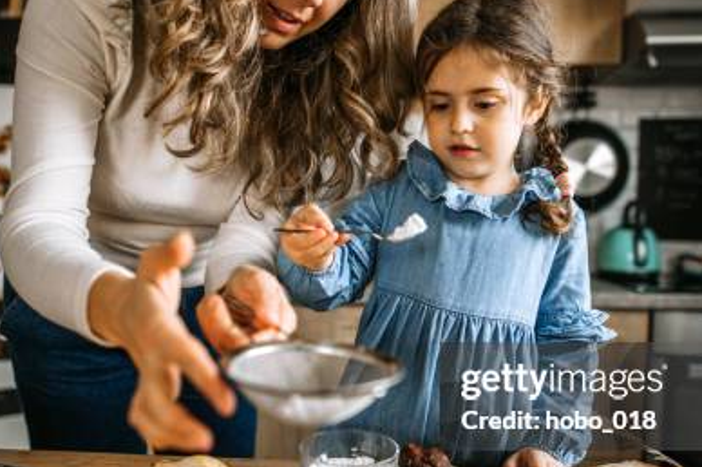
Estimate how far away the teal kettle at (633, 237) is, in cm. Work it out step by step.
Endpoints: (631, 200), (631, 284)
Actual size ≈ 33.3 cm
Size in pixels = 284 − 200 = 84 px
Focal length ≈ 700 px
Distance from the camera = focal length × actual size / size in pixels = 700 × 33.3 / 84 = 277.5 cm
